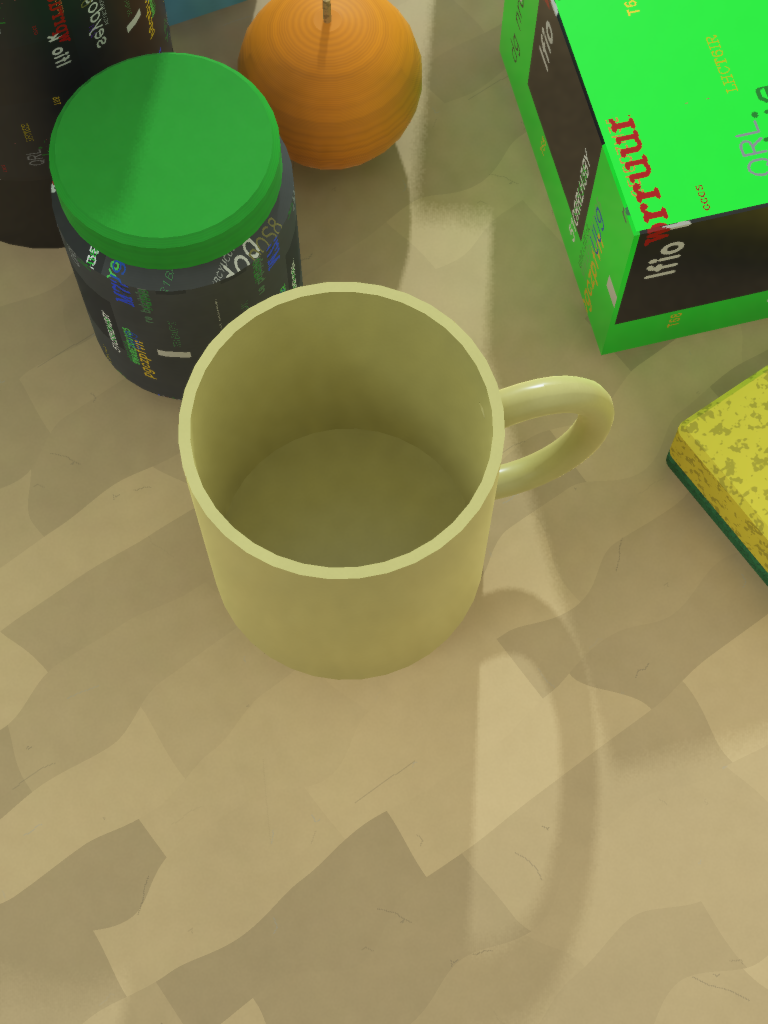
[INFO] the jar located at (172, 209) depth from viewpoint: 42.9 centimetres
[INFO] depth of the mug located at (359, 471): 50.1 centimetres
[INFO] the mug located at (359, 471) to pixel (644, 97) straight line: 13.9 centimetres
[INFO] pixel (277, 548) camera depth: 49.1 centimetres
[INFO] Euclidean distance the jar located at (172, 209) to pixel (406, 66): 11.8 centimetres
